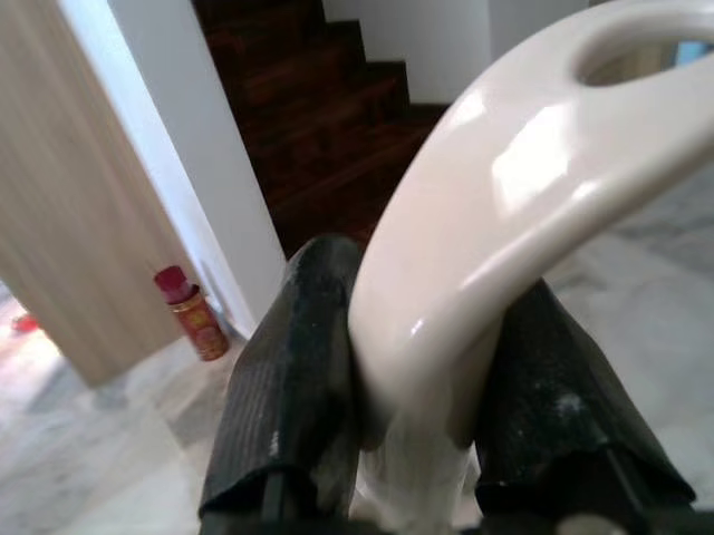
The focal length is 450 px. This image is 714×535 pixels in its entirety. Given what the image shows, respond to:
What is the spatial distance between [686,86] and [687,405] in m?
1.022

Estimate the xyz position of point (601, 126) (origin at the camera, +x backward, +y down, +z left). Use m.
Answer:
(-0.067, -0.020, -0.036)

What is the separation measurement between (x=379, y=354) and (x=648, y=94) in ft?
0.172

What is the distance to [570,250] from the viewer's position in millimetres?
71

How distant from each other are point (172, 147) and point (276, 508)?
93.2 centimetres

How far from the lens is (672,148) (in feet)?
0.196

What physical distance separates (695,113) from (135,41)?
96.1cm

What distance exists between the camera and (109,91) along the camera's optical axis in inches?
41.44

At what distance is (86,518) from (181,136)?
845mm

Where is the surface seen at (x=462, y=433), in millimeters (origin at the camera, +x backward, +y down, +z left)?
(-68, 26, -16)

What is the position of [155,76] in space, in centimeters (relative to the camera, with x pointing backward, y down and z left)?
(-84.6, -34.9, 37.9)

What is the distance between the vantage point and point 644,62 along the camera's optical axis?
0.261 feet

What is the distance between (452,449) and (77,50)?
1.310m

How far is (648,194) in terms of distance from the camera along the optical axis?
0.065 meters

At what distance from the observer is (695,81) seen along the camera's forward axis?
0.197 feet

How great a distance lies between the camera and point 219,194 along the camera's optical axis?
96.0cm

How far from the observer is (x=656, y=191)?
6.5cm

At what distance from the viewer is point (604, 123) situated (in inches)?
2.63
